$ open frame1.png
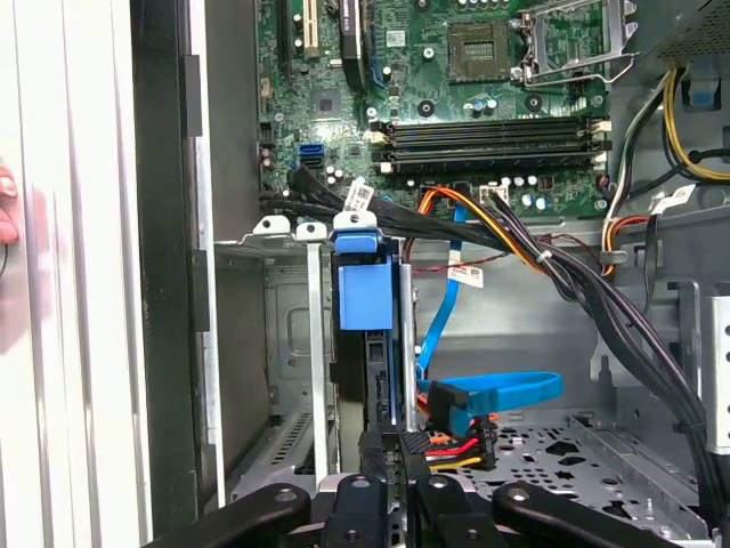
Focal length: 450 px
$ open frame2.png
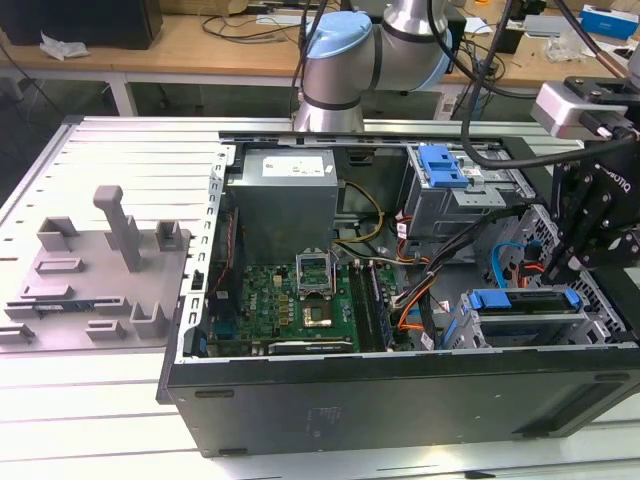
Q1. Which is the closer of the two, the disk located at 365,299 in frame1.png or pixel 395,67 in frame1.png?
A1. disk located at 365,299 in frame1.png

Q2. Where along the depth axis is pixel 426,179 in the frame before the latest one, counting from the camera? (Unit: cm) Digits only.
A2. 32

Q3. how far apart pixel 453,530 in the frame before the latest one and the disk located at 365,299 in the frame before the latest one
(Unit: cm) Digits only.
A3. 10

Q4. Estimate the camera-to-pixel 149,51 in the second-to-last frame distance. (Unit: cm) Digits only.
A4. 17

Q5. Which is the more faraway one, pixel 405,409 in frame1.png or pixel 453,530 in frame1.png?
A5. pixel 405,409 in frame1.png

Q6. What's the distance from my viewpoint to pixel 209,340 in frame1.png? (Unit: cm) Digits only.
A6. 18

